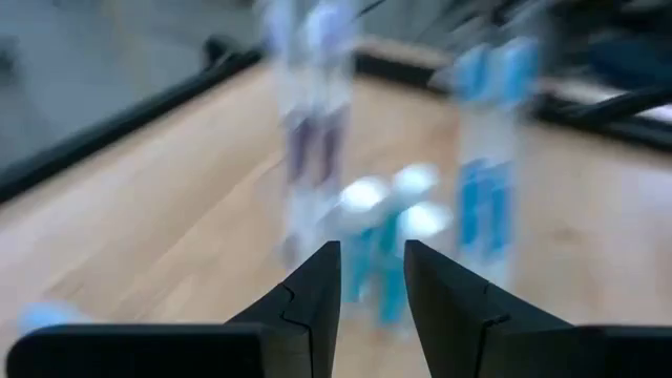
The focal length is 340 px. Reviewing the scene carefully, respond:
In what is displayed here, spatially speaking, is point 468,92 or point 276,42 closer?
point 468,92

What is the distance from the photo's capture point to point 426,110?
1.560ft

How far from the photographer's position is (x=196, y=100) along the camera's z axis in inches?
17.93

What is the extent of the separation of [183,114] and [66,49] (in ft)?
9.865

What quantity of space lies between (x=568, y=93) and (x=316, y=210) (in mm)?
506

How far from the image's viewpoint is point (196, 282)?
0.842 ft

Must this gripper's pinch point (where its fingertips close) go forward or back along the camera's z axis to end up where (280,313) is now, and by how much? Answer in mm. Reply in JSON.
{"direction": "back", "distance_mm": 48}

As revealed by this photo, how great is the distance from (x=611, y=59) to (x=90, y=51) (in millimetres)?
3298

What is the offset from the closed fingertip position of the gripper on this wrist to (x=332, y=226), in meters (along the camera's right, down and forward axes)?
(-0.014, 0.002, 0.106)

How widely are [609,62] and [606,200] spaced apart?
1.473m

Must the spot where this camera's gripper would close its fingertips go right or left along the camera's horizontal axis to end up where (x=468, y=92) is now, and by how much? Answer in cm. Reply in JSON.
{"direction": "right", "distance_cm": 6.2}

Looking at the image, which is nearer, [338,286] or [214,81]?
[338,286]

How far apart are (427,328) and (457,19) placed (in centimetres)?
24.8

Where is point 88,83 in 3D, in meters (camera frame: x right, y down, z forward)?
(-1.640, -0.713, 2.205)

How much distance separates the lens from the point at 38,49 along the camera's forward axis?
8.267ft

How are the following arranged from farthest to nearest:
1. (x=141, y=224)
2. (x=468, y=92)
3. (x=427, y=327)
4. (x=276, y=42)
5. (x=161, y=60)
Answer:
1. (x=161, y=60)
2. (x=141, y=224)
3. (x=276, y=42)
4. (x=468, y=92)
5. (x=427, y=327)

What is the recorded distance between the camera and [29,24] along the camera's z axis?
286.9 cm

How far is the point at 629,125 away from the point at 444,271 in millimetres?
512

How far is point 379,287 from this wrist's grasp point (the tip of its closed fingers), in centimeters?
12.0

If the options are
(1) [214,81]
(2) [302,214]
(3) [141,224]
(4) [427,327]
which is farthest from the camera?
(1) [214,81]

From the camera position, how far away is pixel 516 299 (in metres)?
0.067

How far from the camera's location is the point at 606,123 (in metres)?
0.430

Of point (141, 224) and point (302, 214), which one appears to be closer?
point (302, 214)

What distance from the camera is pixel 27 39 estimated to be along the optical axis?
2.648 meters

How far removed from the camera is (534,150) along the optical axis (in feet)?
1.375

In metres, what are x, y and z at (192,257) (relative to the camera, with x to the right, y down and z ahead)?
(-0.118, 0.053, 0.273)

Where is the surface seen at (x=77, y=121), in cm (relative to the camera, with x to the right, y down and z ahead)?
(-145.0, -39.3, 186.3)
